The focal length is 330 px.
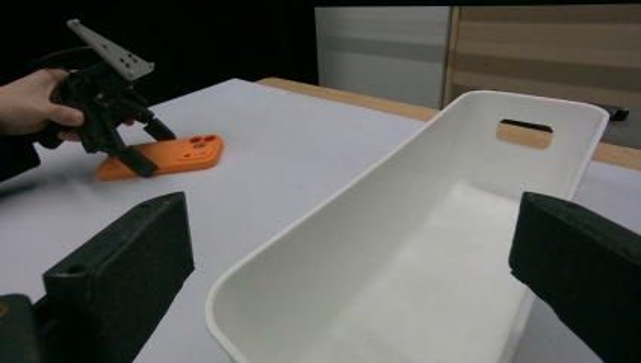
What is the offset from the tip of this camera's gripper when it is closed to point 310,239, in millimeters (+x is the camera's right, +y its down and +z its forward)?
(-13, 21, 55)

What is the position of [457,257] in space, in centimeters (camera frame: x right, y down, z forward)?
(10.5, 5.7, 24.8)

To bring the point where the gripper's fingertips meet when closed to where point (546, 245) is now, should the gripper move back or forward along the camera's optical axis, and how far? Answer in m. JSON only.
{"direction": "back", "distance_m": 0.031}

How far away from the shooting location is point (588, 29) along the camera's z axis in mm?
1060

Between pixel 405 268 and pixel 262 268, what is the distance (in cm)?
13.5

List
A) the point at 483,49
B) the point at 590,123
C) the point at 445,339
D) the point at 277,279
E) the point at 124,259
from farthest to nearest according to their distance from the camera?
the point at 483,49 > the point at 590,123 > the point at 445,339 > the point at 277,279 > the point at 124,259

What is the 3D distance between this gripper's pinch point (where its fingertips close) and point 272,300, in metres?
0.07

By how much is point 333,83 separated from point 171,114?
1392 millimetres

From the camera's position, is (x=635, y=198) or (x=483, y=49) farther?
(x=483, y=49)

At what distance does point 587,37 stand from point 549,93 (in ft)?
0.67

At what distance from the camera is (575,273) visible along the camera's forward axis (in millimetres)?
73

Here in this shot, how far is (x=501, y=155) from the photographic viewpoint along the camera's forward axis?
28.9 centimetres

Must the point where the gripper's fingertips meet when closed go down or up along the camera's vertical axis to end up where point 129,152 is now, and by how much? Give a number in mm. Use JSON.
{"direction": "up", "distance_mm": 43}

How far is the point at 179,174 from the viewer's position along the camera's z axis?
398 millimetres

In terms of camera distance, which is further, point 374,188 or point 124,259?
point 374,188

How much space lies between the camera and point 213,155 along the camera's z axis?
40.8cm

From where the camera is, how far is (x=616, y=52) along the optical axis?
1.04m

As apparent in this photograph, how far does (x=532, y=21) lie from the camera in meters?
1.15

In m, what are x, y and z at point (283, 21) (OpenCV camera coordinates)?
(-0.167, -0.751, 1.532)

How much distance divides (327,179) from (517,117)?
0.610 ft

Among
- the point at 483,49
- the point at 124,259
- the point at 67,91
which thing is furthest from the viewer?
the point at 483,49

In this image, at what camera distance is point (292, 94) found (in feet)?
2.02

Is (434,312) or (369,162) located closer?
(434,312)

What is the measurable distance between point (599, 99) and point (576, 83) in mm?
87

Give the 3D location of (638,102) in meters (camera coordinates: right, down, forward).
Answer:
(1.038, -0.260, 1.061)

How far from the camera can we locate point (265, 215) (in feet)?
1.04

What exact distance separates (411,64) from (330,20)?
49.3 cm
